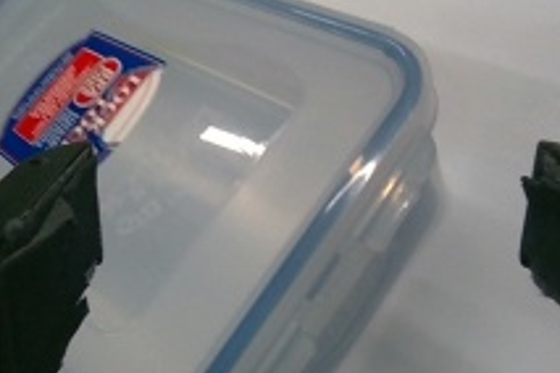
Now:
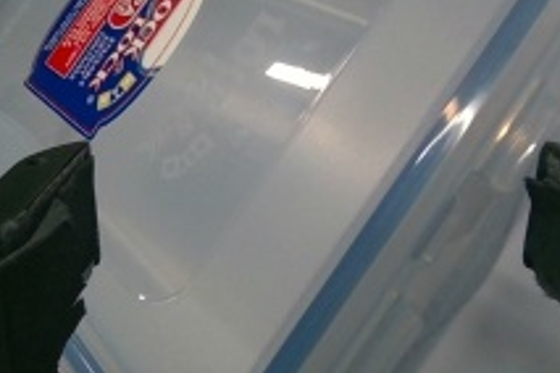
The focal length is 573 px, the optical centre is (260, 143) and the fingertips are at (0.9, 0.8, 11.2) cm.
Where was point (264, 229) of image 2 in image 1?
[200, 274]
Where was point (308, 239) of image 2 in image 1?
[234, 282]
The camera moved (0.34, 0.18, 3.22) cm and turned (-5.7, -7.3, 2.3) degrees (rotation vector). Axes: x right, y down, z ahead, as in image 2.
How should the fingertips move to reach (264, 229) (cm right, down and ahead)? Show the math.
Match in image 1: (200, 274)
Lens distortion: small
Corrected for the turn = (200, 274) rotated by (5.7, 7.3, -2.3) degrees = (278, 215)
Parallax in x = 278 − 264 = 14 px
Pixels from centre = 278 − 260 = 18 px
Depth = (focal length × move right − pixels from centre × move ahead) ÷ parallax = (573 × 0.34 − 18 × 3.22) ÷ 14 = (194.82 − 57.96) ÷ 14 = 136.86 ÷ 14 = 9.8 cm
Right of the camera = (x − centre x) × depth ÷ focal length = (264 − 260) × 9.8 ÷ 573 = 0.1 cm
Down from the camera = (y − centre y) × depth ÷ focal length = (229 − 143) × 9.8 ÷ 573 = 1.5 cm
Offset = (right, down, depth) − fingertips = (0.1, 1.5, 9.8) − (0.9, 0.8, 11.2) = (-0.8, 0.7, -1.4) cm
Between the fingers? yes
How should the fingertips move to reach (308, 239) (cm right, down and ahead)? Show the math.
Match in image 1: (234, 282)
Lens distortion: small
Corrected for the turn = (234, 282) rotated by (5.7, 7.3, -2.3) degrees = (311, 223)
Parallax in y = 223 − 239 = -16 px
Pixels from centre = 223 − 143 = 80 px
Depth = (focal length × move down − pixels from centre × move ahead) ÷ parallax = (573 × 0.18 − 80 × 3.22) ÷ (-16) = (103.14 − 257.6) ÷ (-16) = -154.46 ÷ (-16) = 9.7 cm
Right of the camera = (x − centre x) × depth ÷ focal length = (308 − 260) × 9.7 ÷ 573 = 0.8 cm
Down from the camera = (y − centre y) × depth ÷ focal length = (239 − 143) × 9.7 ÷ 573 = 1.6 cm
Offset = (right, down, depth) − fingertips = (0.8, 1.6, 9.7) − (0.9, 0.8, 11.2) = (-0.1, 0.8, -1.5) cm
Between the fingers? yes
